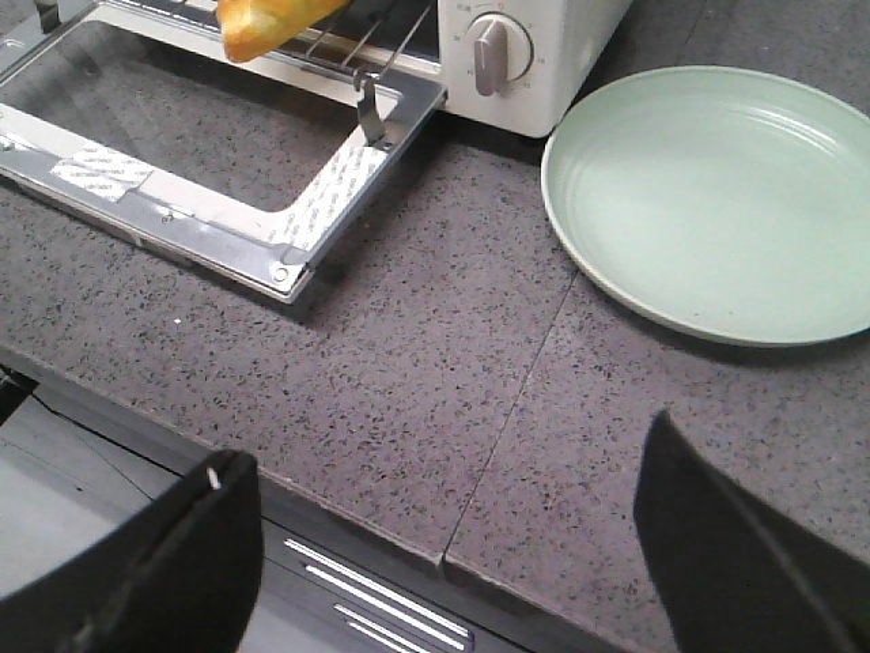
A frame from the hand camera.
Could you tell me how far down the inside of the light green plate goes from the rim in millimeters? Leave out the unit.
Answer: 23
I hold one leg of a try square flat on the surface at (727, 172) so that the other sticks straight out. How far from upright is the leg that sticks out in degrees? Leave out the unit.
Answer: 3
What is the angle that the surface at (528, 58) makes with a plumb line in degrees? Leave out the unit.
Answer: 2
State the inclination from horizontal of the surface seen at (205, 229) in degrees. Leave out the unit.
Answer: 1
